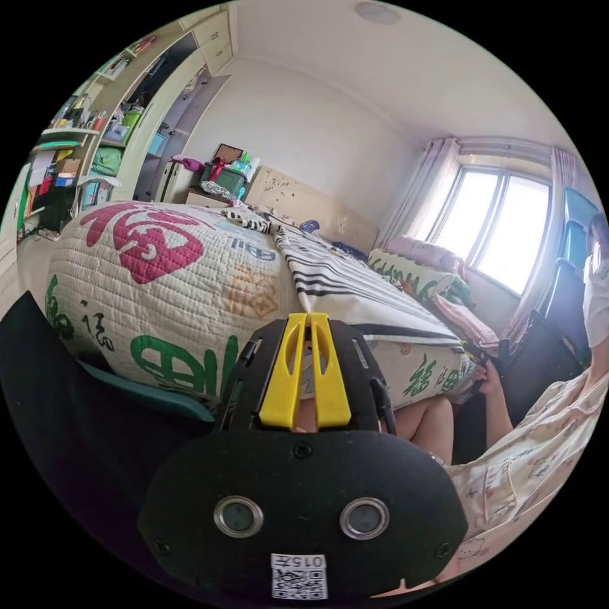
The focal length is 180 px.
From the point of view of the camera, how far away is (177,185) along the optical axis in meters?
1.401

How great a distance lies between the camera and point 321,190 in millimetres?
2276

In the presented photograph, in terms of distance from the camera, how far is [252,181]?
6.305 ft

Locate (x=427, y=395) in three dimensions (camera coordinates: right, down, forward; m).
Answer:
(0.367, 0.260, 0.440)

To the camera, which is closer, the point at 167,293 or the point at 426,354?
the point at 167,293

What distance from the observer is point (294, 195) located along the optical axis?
218.1 centimetres

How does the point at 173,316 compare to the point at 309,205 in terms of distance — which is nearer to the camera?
the point at 173,316

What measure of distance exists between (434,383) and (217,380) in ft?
1.779

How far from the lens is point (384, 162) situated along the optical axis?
84.07 inches

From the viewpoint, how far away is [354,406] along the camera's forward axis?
0.064 metres

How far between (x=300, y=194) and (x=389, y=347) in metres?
2.547

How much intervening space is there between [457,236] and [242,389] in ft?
9.387

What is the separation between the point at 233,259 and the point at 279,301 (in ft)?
0.277

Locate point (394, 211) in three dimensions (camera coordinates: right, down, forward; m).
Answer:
(1.376, -1.590, 2.422)

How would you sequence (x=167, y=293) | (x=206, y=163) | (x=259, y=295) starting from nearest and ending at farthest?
(x=167, y=293)
(x=259, y=295)
(x=206, y=163)

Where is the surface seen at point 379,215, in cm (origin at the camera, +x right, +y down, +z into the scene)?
(121.4, -162.6, 266.3)

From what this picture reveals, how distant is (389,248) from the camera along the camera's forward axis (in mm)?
1832

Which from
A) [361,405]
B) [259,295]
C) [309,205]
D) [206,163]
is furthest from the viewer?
[309,205]

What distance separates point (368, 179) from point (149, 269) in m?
3.163

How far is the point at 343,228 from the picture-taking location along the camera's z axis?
103.09 inches

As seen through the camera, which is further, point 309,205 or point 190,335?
point 309,205

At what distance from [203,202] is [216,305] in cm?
197.1

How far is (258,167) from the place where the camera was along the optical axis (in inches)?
73.30
